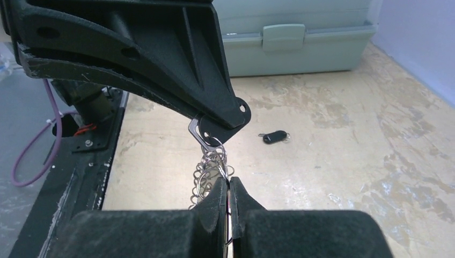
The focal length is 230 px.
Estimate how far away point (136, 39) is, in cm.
12.2
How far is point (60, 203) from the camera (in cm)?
38.0
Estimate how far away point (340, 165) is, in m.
0.405
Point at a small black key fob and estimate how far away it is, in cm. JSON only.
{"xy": [277, 136], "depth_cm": 45.4}
